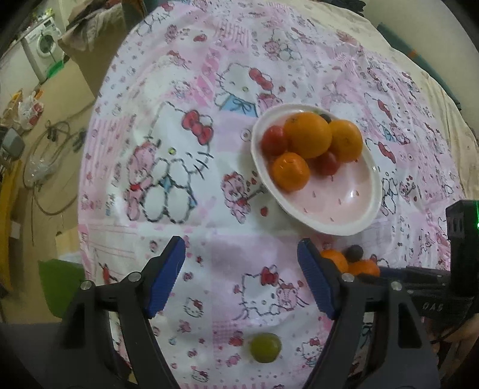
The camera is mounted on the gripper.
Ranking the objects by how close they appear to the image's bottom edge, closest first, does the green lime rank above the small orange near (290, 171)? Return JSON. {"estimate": "yes"}
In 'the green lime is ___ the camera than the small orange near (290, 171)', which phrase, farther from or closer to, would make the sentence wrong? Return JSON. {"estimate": "farther from"}
